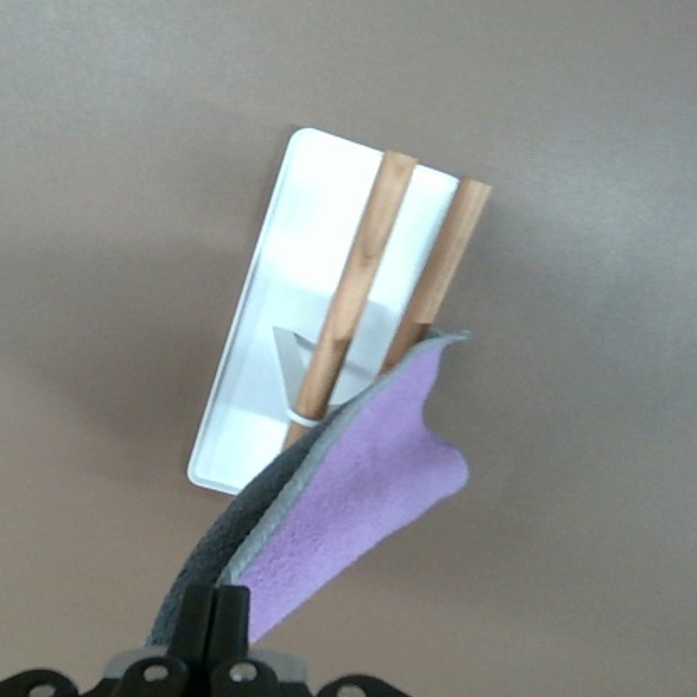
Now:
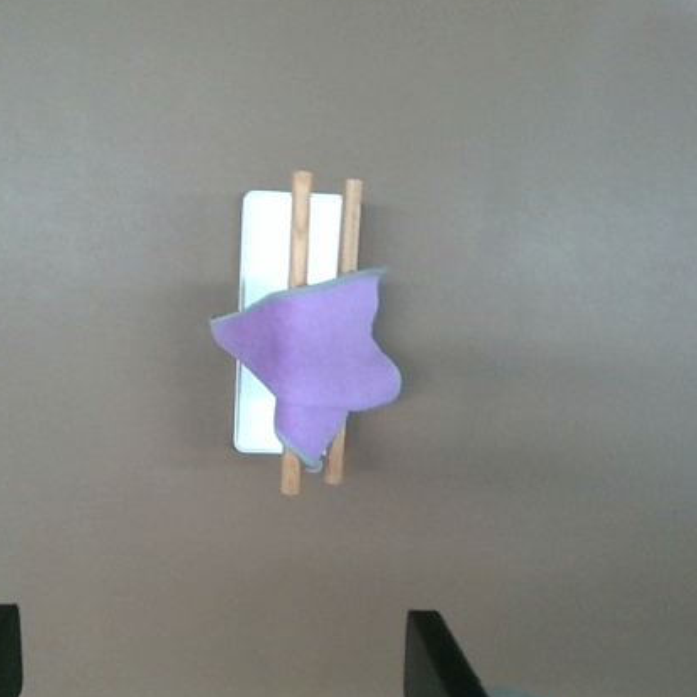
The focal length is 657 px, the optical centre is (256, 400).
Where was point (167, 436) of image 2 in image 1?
[101, 436]
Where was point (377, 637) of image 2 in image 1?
out of view
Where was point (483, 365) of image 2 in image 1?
[547, 451]
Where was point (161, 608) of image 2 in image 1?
[50, 628]
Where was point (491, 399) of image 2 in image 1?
[541, 494]
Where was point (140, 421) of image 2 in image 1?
[68, 408]
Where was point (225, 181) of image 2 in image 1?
[271, 97]
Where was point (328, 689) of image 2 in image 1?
out of view
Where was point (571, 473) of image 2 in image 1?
[600, 599]
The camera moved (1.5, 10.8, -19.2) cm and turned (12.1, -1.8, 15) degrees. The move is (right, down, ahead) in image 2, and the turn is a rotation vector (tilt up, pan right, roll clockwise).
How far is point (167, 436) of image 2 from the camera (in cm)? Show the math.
In image 1: (101, 436)
Lens distortion: small
Corrected for the turn = (101, 436) rotated by (-12.1, 1.8, -15) degrees = (150, 615)
Disparity in y = 615 - 436 = 179 px
Pixels from centre = 615 - 400 = 215 px
Depth = (focal length · move down - pixels from centre · move ahead) / disparity = (657 · 10.8 - 215 · (-19.2)) / 179 = (7095.6 - (-4128)) / 179 = 11223.6 / 179 = 62.7 cm
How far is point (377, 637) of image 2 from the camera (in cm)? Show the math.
In image 1: out of view, so can't triangulate
Depth by eye ≈ 67.8 cm
